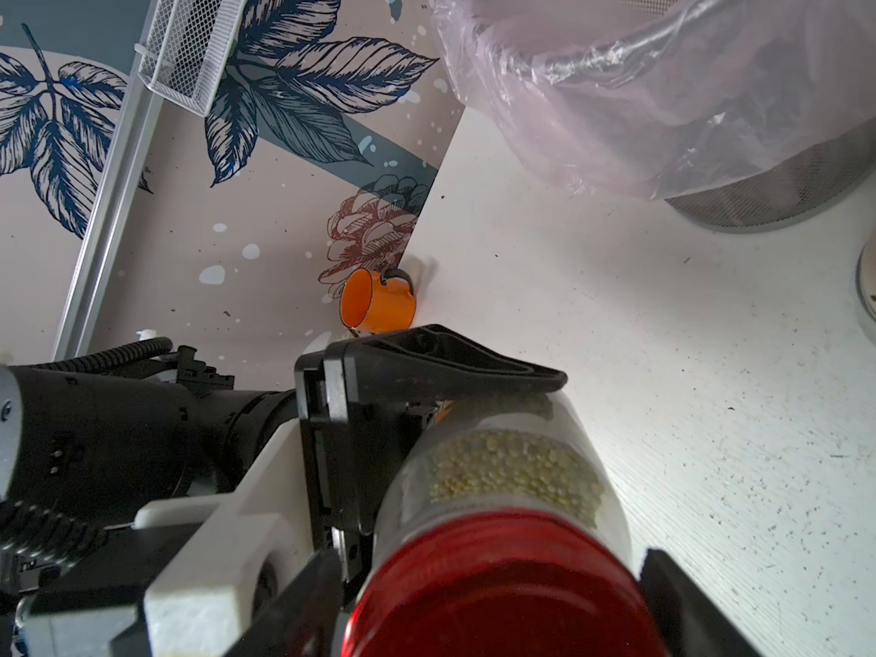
the red lid depth (from camera) = 7.0 centimeters
hand lateral shift for the red lid = right by 0.3 centimeters
